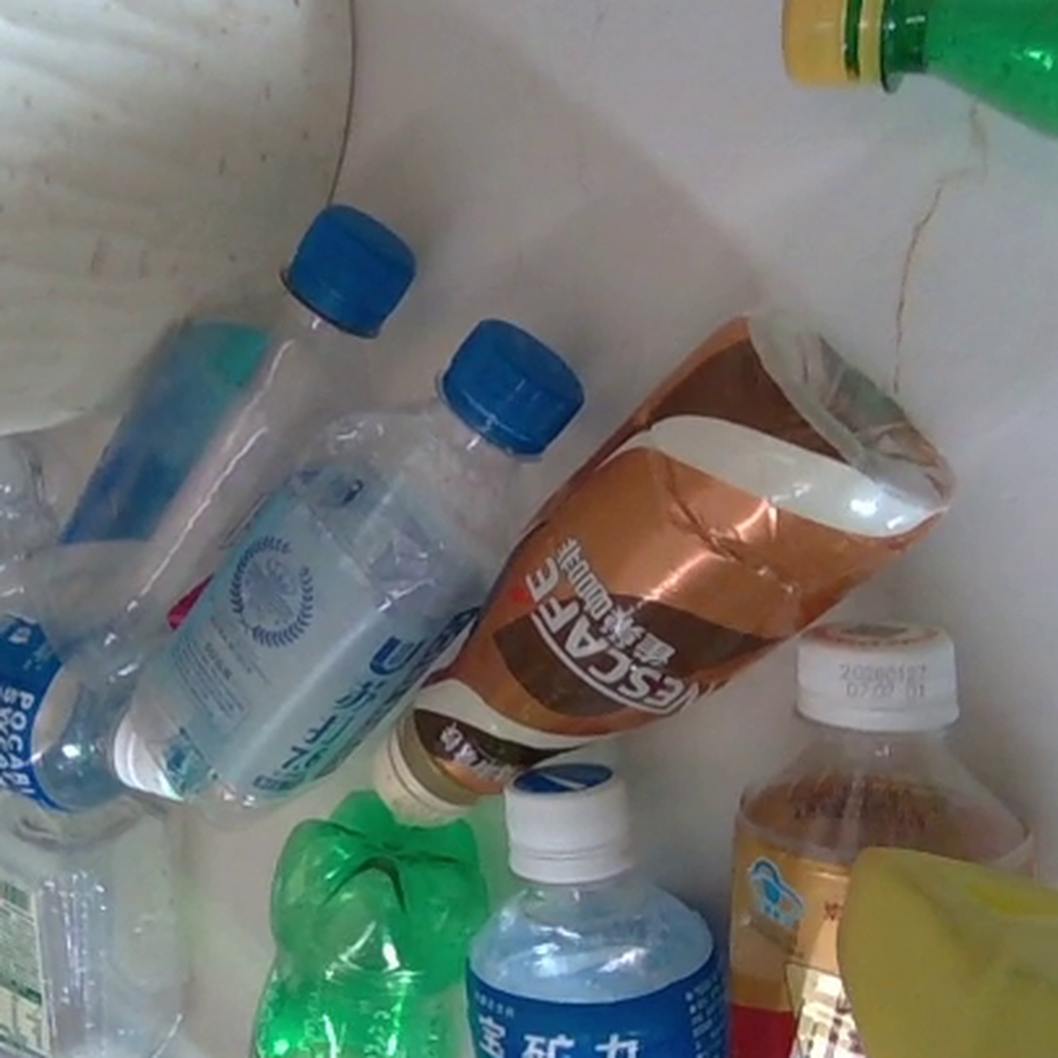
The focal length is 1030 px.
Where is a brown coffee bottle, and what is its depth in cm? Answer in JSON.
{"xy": [684, 569], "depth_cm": 20.0}
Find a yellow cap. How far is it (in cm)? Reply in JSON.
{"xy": [827, 3], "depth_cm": 19.0}
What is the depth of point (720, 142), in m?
0.24
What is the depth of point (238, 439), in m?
0.27
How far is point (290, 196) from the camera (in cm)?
28.9
